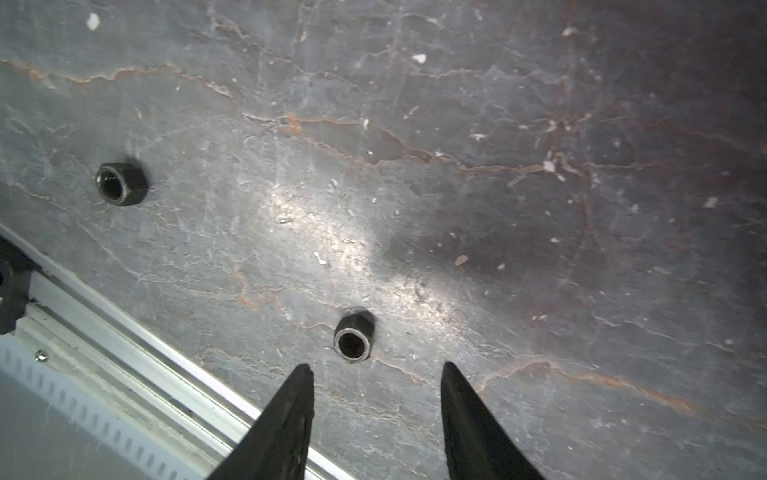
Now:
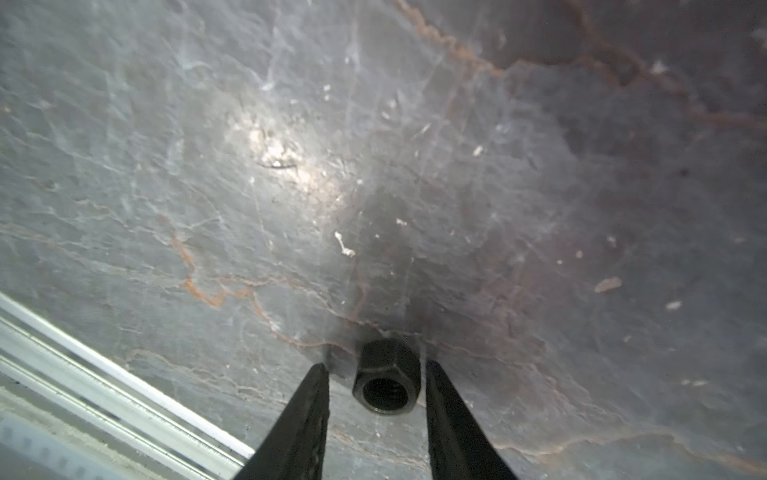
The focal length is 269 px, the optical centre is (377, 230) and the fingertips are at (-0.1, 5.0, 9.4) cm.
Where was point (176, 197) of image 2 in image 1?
[235, 245]
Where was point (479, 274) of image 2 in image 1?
[393, 264]
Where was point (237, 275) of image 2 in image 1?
[266, 286]
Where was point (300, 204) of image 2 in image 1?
[296, 239]
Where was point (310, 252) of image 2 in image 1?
[303, 265]
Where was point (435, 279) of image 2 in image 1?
[370, 271]
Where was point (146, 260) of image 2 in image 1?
[218, 284]
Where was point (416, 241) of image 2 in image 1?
[356, 251]
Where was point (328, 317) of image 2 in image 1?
[318, 305]
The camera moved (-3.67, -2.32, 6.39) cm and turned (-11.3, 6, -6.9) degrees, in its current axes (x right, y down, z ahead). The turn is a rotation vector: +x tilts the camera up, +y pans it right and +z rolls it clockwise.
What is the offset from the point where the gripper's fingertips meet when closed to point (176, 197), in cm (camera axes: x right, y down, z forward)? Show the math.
Match in image 1: (235, 245)
Lens distortion: small, but non-square pixels can throw off triangulation
Estimated depth ≈ 8.1 cm
Right of the camera = (x - centre x) * depth / focal length = (176 - 377) * 8.1 / 269 = -6.1 cm
Down from the camera = (y - centre y) * depth / focal length = (197 - 230) * 8.1 / 269 = -1.0 cm
Offset = (right, down, depth) - fingertips = (-6.1, -1.0, 8.1) - (-0.1, 5.0, 9.4) = (-6.0, -6.0, -1.3) cm
If I closed now, would that point be between the fingertips? no
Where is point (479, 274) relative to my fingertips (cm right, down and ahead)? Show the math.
Match in image 1: (393, 264)
Lens distortion: small
Corrected for the turn = (393, 264) rotated by (11.3, -6, 6.9) degrees = (364, 211)
Disparity in x = 364 - 479 = -115 px
Pixels from centre = 364 - 377 = -13 px
Depth = (focal length * move right - pixels from centre * move ahead) / disparity = (269 * (-3.67) - (-13) * 6.39) / (-115) = (-987.23 - (-83.07)) / (-115) = -904.16 / (-115) = 7.9 cm
Right of the camera = (x - centre x) * depth / focal length = (479 - 377) * 7.9 / 269 = 3.0 cm
Down from the camera = (y - centre y) * depth / focal length = (274 - 230) * 7.9 / 269 = 1.3 cm
Offset = (right, down, depth) - fingertips = (3.0, 1.3, 7.9) - (-0.1, 5.0, 9.4) = (3.1, -3.7, -1.5) cm
If I closed now, would that point be between the fingertips? no
